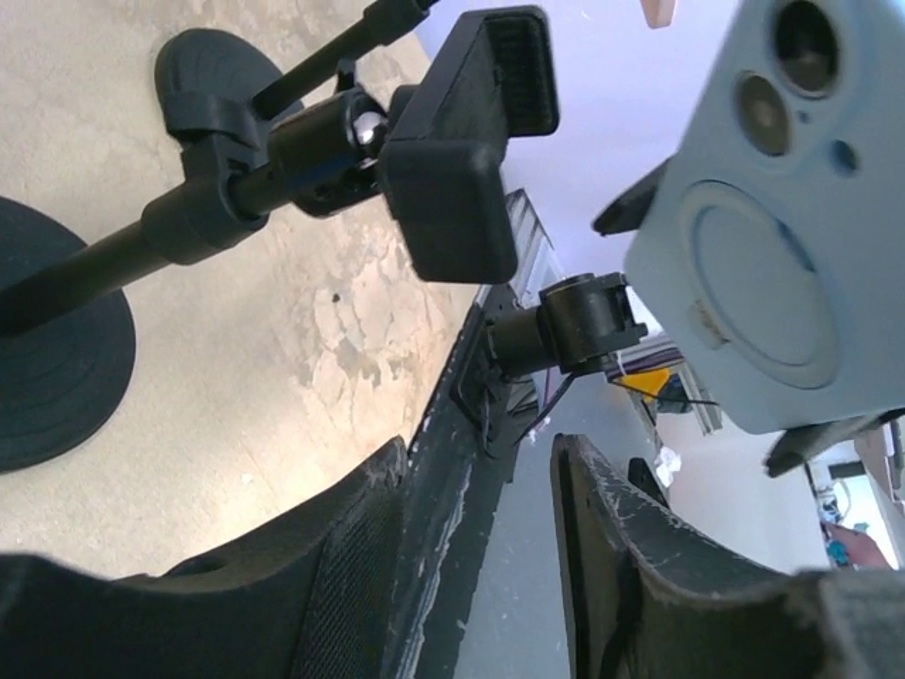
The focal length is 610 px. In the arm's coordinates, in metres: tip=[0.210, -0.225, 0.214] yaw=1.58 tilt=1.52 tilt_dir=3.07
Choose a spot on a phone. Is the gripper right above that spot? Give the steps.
Phone: at (870, 255)
Going straight down, the gripper lands at: (492, 448)
Gap right in the picture ≈ -0.021 m (measured in the arm's xy plane; from this camera angle, the point appears right of the landing spot)
Gap up in the picture ≈ 0.002 m
Picture right, in the arm's axes = (cos(yaw), sin(yaw)) = (cos(1.58), sin(1.58)) = (-0.009, 1.000)
Picture up, in the arm's axes = (-sin(yaw), cos(yaw)) = (-1.000, -0.009)
Move = gap right · picture right + gap up · picture up = -0.021 · (-0.009, 1.000) + 0.002 · (-1.000, -0.009) = (-0.002, -0.021) m
New position = tip + move = (0.210, -0.225) + (-0.002, -0.021) = (0.208, -0.246) m
Length of the move = √((-0.002)² + (-0.021)²) = 0.021 m
Lined up (within 0.02 m)? 0.021 ≥ 0.02, so no
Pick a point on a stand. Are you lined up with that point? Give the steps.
Stand: at (26, 345)
Going straight down, the gripper lands at: (492, 448)
Gap right in the picture ≈ -0.049 m
Gap up in the picture ≈ 0.068 m
Picture right, in the arm's axes = (cos(yaw), sin(yaw)) = (cos(1.58), sin(1.58)) = (-0.009, 1.000)
Picture up, in the arm's axes = (-sin(yaw), cos(yaw)) = (-1.000, -0.009)
Move = gap right · picture right + gap up · picture up = -0.049 · (-0.009, 1.000) + 0.068 · (-1.000, -0.009) = (-0.068, -0.050) m
New position = tip + move = (0.210, -0.225) + (-0.068, -0.050) = (0.142, -0.275) m
Length of the move = √((-0.068)² + (-0.050)²) = 0.084 m
Lined up (within 0.02 m)? 0.084 ≥ 0.02, so no
